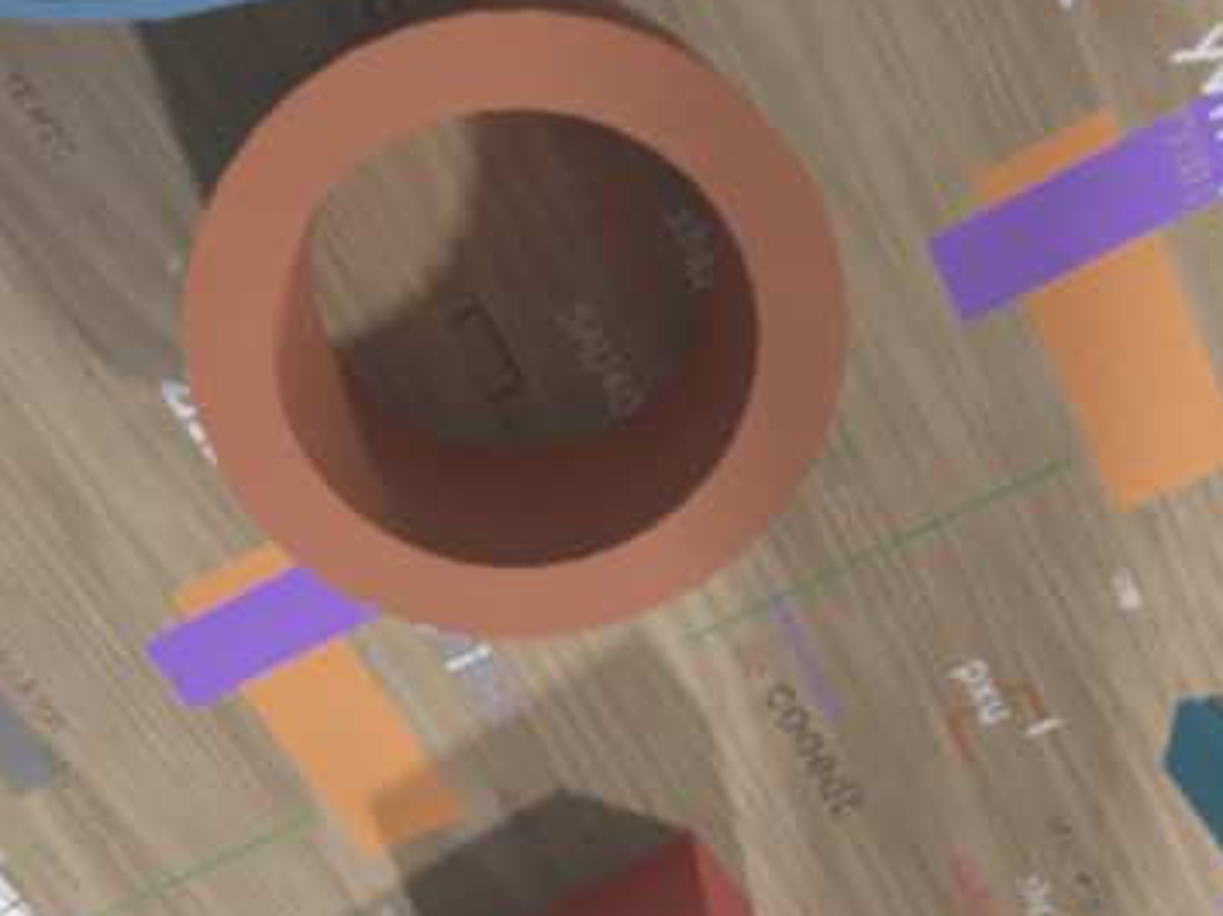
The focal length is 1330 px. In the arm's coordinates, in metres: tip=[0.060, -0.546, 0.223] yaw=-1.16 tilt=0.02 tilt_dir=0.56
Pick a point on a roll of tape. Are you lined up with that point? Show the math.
Roll of tape: at (535, 507)
Spot straight below the gripper: (513, 198)
Offset right in the image: about 0.003 m
Offset up in the image: about -0.050 m
Image right, in the arm's axes = (cos(yaw), sin(yaw)) = (cos(-1.16), sin(-1.16)) = (0.399, -0.917)
Image up, in the arm's axes = (-sin(yaw), cos(yaw)) = (0.917, 0.399)
Move = offset right * image right + offset up * image up = 0.003 * (0.399, -0.917) + (-0.050) * (0.917, 0.399) = (-0.045, -0.023) m
Goal = tip + move = (0.060, -0.546) + (-0.045, -0.023) = (0.015, -0.569) m
Length of the move = sqrt((-0.045)^2 + (-0.023)^2) = 0.051 m
Lined up (within 0.02 m)? 0.051 >= 0.02, so no
